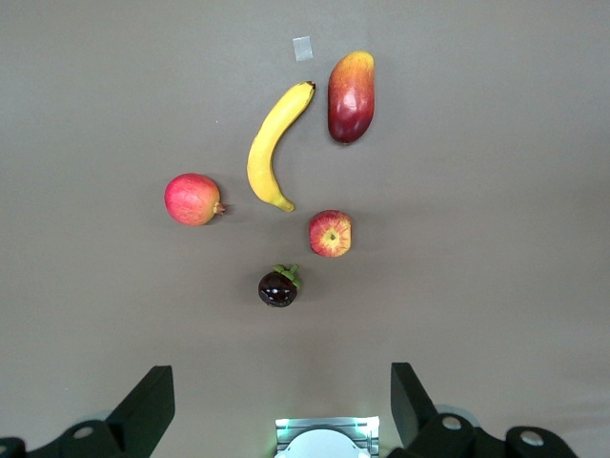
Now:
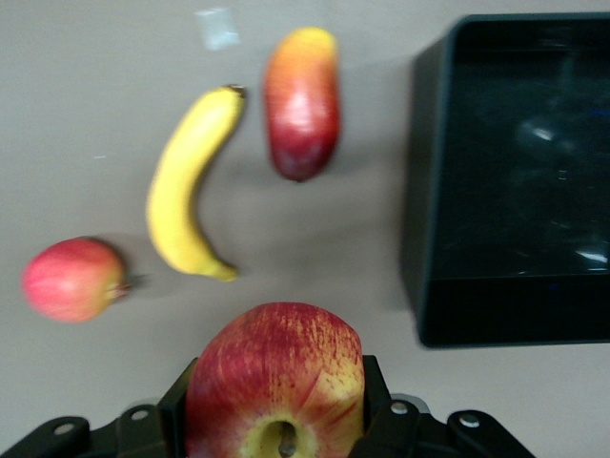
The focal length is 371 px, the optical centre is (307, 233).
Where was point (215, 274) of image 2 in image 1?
[281, 204]
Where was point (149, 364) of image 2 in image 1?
[222, 273]
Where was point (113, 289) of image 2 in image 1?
[217, 206]
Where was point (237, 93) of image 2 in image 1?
[312, 86]
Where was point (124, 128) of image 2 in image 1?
[236, 104]
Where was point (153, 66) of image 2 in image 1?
[260, 67]
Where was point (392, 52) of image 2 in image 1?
[406, 70]
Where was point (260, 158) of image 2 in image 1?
[319, 130]
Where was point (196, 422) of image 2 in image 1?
on the gripper
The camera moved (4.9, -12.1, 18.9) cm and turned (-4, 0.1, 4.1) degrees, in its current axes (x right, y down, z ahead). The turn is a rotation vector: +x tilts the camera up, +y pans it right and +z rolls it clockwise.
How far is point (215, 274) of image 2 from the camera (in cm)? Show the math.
Same point in image 1: (281, 204)
Lens distortion: small
With the camera's turn undone = (281, 204) rotated by (4, -0.1, -4.1) degrees = (277, 180)
Disparity in y = 180 - 274 = -94 px
Pixels from centre = 180 - 233 = -53 px
Depth = (focal length * move down - pixels from centre * move ahead) / disparity = (371 * (-12.1) - (-53) * 18.9) / (-94) = (-4489.1 - (-1001.7)) / (-94) = -3487.4 / (-94) = 37.1 cm
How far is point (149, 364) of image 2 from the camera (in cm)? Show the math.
Same point in image 1: (222, 273)
Lens distortion: small
With the camera's turn undone = (222, 273) rotated by (4, -0.1, -4.1) degrees = (224, 253)
Disparity in y = 253 - 364 = -111 px
Pixels from centre = 253 - 233 = 20 px
Depth = (focal length * move down - pixels from centre * move ahead) / disparity = (371 * (-12.1) - 20 * 18.9) / (-111) = (-4489.1 - 378) / (-111) = -4867.1 / (-111) = 43.8 cm
